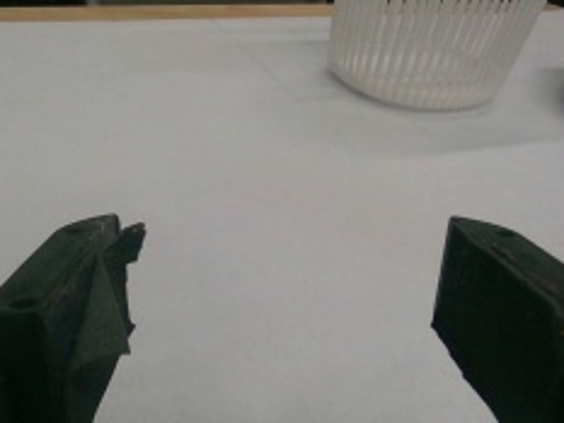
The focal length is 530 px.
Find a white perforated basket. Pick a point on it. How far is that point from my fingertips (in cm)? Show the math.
Where the fingertips would meet: at (280, 265), depth: about 10.8 cm
White perforated basket: at (422, 51), depth: about 31.1 cm
Forward = object depth - fingertip depth = 31.1 - 10.8 = 20.3 cm
Right of the fingertips: about 9.3 cm
Down from the fingertips: about -13.6 cm
Total distance = sqrt(forward^2 + right^2 + down^2) = sqrt(20.3^2 + 9.3^2 + (-13.6)^2) = 26.1 cm
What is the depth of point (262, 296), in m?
0.199
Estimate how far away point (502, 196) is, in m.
0.276
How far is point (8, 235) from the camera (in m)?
0.206
